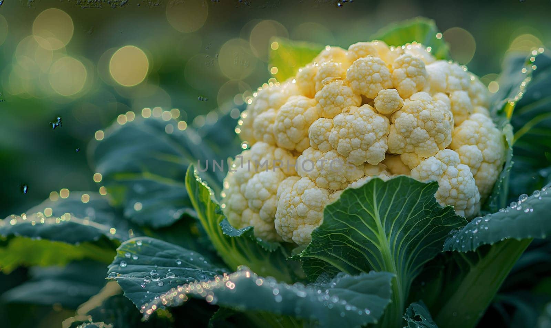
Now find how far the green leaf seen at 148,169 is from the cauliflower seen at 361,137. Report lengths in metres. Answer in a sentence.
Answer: The 3D distance between the cauliflower seen at 361,137 and the green leaf seen at 148,169 comes to 0.181 meters.
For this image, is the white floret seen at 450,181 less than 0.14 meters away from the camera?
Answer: no
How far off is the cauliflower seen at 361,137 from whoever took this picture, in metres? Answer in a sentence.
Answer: Along the camera's viewing axis, the cauliflower seen at 361,137 is 0.295 meters out.
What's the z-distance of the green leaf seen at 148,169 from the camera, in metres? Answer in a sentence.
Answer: Seen from the camera, the green leaf seen at 148,169 lies at a depth of 0.407 meters.
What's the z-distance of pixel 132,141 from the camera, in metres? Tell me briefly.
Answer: The range from the camera to pixel 132,141 is 0.412 meters.
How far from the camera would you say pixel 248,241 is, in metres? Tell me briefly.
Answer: Pixel 248,241 appears at a camera distance of 0.320 meters.
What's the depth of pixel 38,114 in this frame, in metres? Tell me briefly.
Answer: The distance between the lens and pixel 38,114 is 0.600 meters.
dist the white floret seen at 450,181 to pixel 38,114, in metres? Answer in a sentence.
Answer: Measured point to point, the white floret seen at 450,181 and pixel 38,114 are 0.473 meters apart.
